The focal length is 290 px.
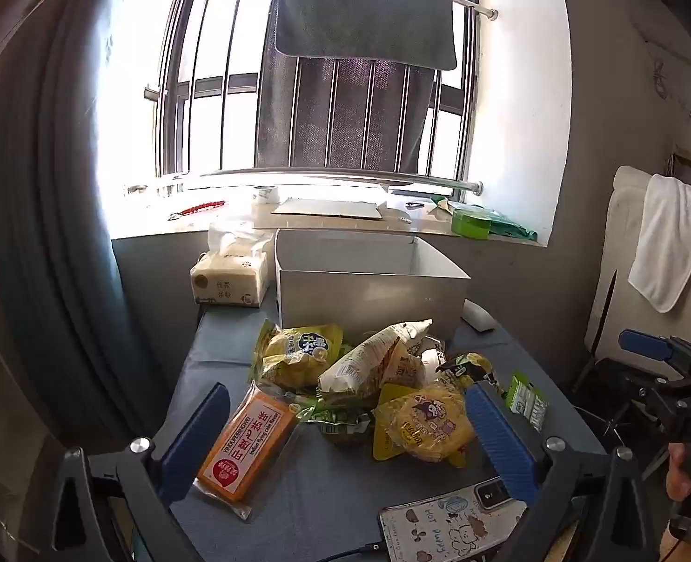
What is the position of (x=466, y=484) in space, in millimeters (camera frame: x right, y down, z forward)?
(126, 208, 223)

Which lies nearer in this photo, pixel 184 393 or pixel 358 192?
pixel 184 393

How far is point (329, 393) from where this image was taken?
0.257 metres

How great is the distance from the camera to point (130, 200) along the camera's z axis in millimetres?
635

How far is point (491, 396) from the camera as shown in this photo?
87 millimetres

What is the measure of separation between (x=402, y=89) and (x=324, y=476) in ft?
3.567

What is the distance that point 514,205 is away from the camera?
832mm

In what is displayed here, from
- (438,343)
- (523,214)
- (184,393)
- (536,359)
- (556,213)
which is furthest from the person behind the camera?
(536,359)

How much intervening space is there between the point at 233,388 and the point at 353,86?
3.156ft

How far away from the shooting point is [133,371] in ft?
1.692

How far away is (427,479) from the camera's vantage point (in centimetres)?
23.2

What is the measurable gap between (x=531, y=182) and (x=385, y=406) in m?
0.853

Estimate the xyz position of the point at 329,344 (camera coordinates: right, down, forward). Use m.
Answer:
(-0.020, 0.080, 0.353)

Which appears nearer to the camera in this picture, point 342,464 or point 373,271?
point 342,464

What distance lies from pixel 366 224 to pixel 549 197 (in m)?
0.569

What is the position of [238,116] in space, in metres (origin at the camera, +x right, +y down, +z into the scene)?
(-0.366, -0.568, 0.817)

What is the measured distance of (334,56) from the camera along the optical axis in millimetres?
734

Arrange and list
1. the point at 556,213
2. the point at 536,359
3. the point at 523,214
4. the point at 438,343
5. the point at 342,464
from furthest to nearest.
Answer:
1. the point at 536,359
2. the point at 523,214
3. the point at 556,213
4. the point at 438,343
5. the point at 342,464

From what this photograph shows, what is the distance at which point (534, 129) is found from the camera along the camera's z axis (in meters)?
0.673

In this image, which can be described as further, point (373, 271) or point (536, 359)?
point (536, 359)

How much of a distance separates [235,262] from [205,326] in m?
0.125

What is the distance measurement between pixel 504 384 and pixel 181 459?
0.427 metres

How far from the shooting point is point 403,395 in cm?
28.5
